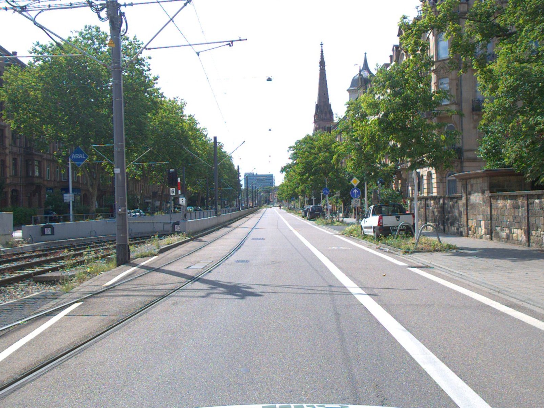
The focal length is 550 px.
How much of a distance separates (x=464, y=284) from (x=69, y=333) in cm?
753

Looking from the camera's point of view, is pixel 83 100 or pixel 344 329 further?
pixel 83 100

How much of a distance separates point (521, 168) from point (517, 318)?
1341 centimetres

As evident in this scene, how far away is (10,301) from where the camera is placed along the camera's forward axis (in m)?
9.66

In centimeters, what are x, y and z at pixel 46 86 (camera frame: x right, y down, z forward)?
(-2203, -1090, 5370)

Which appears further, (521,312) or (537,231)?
(537,231)

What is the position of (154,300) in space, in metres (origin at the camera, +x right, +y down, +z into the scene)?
(-1.90, 1.49, 8.89)

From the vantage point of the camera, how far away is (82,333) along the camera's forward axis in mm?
6626

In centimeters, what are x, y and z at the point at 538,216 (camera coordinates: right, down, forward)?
(846, 38, 1740)

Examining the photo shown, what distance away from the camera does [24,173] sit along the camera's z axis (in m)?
72.1

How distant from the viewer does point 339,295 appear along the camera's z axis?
9380 millimetres

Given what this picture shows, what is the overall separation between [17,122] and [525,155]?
51.7 meters

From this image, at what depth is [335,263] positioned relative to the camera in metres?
14.7

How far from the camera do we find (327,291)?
32.7 feet

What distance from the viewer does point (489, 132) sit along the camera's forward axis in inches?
976

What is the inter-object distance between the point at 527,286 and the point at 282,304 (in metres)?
4.75

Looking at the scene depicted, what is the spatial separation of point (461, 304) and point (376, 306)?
1.37 m

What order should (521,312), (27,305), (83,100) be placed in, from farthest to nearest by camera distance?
1. (83,100)
2. (27,305)
3. (521,312)

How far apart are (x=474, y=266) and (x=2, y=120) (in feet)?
216

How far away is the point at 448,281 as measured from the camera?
36.9ft

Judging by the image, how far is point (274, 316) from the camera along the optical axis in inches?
302

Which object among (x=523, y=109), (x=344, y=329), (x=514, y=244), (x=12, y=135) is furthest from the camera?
(x=12, y=135)

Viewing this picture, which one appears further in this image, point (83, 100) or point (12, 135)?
point (12, 135)
